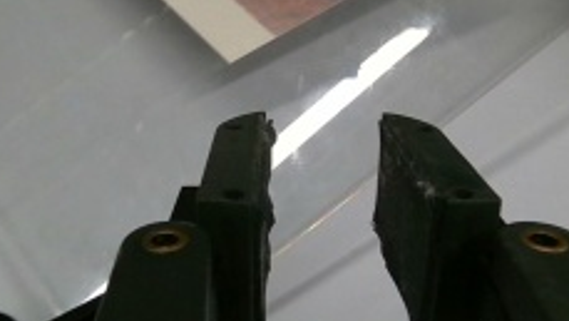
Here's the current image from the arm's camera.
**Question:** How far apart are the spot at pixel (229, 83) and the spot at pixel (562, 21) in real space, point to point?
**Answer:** About 22.0 cm

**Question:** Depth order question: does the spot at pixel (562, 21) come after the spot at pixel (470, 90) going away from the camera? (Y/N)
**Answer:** Y

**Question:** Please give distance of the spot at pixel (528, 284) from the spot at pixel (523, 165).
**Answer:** About 18.4 cm

